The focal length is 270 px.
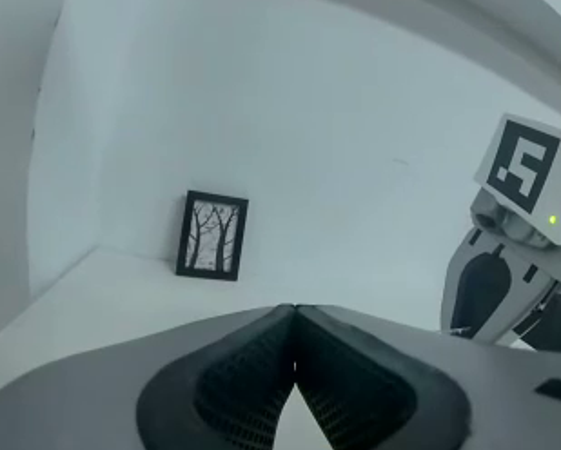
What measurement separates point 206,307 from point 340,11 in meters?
0.60

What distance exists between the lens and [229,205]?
0.50 metres

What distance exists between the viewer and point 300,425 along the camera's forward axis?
0.25 meters

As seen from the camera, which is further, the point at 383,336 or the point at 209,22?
the point at 209,22

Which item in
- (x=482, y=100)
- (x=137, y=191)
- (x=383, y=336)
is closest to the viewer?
(x=383, y=336)

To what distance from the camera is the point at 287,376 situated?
0.361ft

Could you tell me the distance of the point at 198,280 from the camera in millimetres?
487

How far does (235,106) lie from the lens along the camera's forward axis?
1.510ft

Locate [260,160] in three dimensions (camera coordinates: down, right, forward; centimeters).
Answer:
(-11.8, -3.8, 49.5)

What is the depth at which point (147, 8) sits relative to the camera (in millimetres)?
381

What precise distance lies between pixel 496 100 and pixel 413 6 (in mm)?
332

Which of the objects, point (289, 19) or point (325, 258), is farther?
point (325, 258)

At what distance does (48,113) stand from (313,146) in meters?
0.43

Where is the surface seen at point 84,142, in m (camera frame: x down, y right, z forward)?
(-0.119, -0.314, 0.372)

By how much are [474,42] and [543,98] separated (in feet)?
1.11

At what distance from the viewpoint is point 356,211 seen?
0.55m

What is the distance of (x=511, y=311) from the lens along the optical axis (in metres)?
0.16

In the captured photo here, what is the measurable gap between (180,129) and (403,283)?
59.2 centimetres

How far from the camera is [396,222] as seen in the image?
0.58 metres

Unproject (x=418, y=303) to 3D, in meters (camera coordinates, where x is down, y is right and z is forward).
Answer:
(0.189, 0.310, 0.588)

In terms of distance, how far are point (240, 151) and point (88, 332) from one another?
0.36 meters

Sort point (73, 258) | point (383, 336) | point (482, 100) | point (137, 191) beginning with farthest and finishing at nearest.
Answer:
point (482, 100)
point (137, 191)
point (73, 258)
point (383, 336)
